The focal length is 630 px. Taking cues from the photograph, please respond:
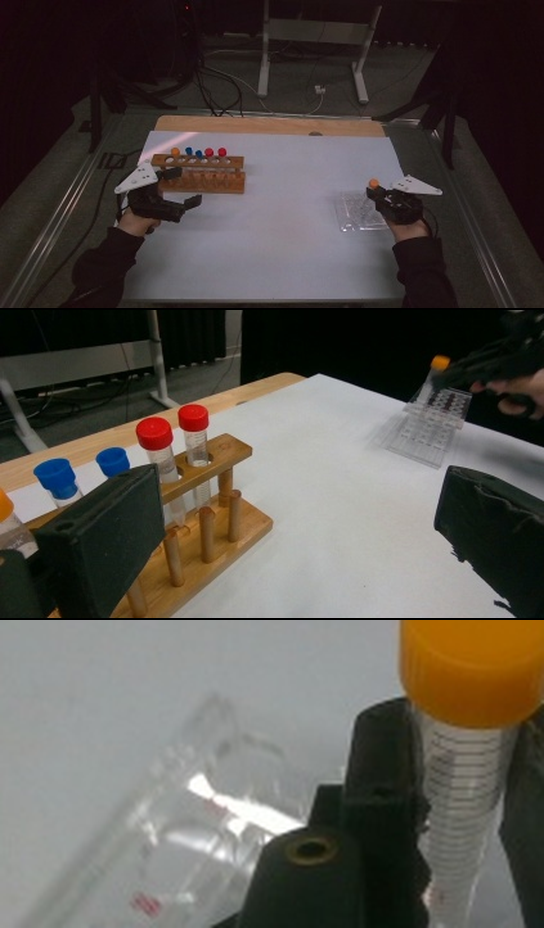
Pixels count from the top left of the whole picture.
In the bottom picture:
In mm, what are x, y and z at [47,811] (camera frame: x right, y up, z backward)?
(-73, -12, -231)

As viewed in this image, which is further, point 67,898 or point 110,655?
point 110,655

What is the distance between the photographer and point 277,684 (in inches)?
9.94

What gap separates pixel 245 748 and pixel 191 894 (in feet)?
0.19

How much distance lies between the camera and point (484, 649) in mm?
59

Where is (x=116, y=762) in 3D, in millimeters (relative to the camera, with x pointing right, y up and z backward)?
(-54, 5, -240)

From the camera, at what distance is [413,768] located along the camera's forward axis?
80mm

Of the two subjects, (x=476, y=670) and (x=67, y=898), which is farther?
(x=67, y=898)

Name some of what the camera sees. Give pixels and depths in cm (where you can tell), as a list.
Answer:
- orange-capped tube (467, 744): 7.3 cm
- clear plastic tray (176, 819)

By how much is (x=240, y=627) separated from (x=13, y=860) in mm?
125

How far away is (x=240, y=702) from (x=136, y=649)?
5.4 centimetres

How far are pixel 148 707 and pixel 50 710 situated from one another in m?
0.04

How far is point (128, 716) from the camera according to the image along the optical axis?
9.92 inches

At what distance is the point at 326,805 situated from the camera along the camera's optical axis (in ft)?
0.29

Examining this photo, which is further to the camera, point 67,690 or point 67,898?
point 67,690

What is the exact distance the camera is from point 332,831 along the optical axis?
7.4 centimetres

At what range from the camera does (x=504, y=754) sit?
7.8cm

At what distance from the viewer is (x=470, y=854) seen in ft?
0.32
